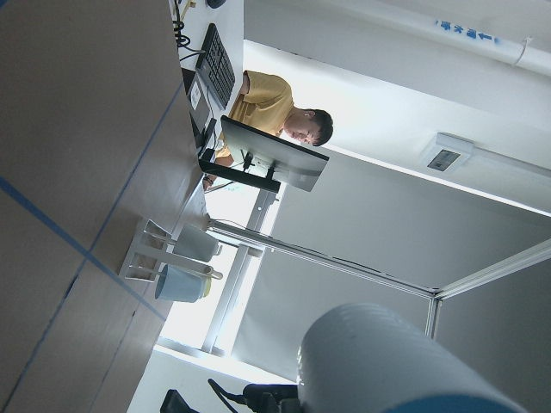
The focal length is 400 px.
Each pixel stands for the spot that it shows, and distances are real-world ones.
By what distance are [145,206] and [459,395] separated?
792mm

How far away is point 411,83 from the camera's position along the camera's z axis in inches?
90.83

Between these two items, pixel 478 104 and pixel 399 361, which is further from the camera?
pixel 478 104

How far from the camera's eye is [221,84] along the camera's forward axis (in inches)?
56.30

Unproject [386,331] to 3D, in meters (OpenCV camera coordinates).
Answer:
(0.053, 0.059, 0.192)

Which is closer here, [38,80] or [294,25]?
[38,80]

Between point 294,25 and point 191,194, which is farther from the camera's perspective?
point 294,25

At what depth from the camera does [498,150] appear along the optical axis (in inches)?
99.71

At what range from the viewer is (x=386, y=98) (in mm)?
2432

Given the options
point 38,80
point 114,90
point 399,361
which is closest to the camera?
point 399,361

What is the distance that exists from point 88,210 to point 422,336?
21.42 inches

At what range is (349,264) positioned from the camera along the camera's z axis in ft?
4.869

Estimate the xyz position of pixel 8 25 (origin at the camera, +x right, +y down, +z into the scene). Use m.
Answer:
(-0.242, -0.166, 0.358)

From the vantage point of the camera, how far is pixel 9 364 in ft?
1.733

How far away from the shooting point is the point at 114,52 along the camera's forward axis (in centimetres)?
54.2

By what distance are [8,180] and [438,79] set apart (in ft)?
7.779

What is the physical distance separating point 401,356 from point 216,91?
1.339 metres

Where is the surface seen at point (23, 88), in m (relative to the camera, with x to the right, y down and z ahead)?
(-0.254, -0.122, 0.401)

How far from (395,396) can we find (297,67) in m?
2.485

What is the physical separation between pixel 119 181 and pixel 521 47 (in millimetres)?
2450

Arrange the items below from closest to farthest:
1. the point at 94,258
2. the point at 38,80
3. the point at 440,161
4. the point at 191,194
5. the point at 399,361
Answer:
the point at 399,361 < the point at 38,80 < the point at 94,258 < the point at 191,194 < the point at 440,161

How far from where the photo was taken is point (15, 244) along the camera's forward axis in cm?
46.4

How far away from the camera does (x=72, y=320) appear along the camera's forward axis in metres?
0.674
